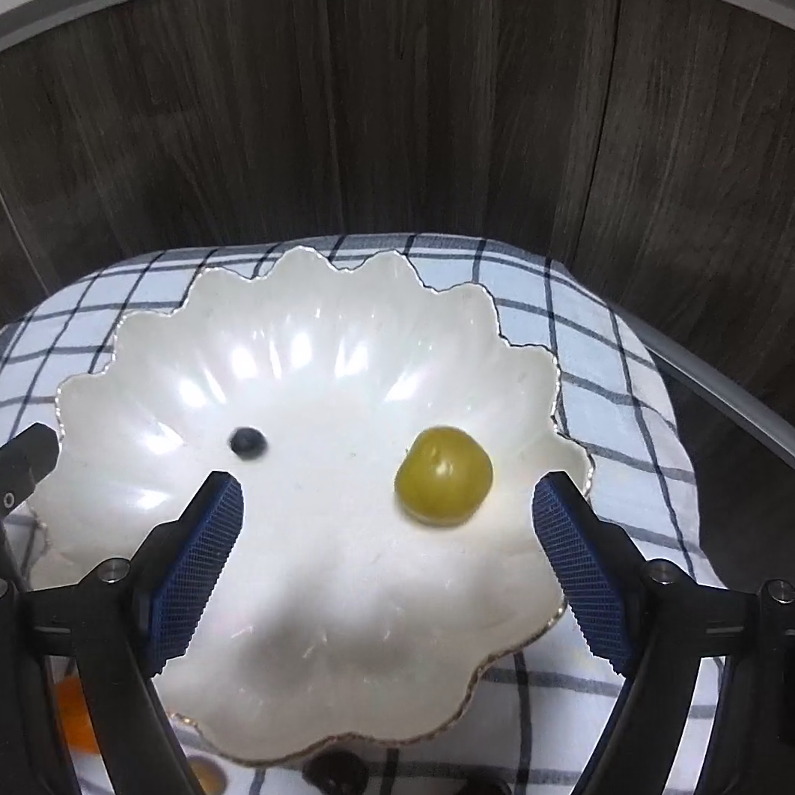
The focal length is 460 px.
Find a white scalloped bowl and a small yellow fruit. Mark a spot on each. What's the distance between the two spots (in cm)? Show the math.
White scalloped bowl: pixel (349, 618), depth ~ 19.5 cm
Small yellow fruit: pixel (445, 476), depth ~ 20.0 cm
Difference across the image ~ 8.5 cm
Depth difference = 20.0 - 19.5 = 0.5 cm
Total distance = sqrt(difference across the image**2 + depth difference**2) = sqrt(8.5**2 + 0.5**2) = 8.5 cm
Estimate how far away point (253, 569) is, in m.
0.21
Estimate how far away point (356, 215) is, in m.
0.68
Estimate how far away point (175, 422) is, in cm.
27.1
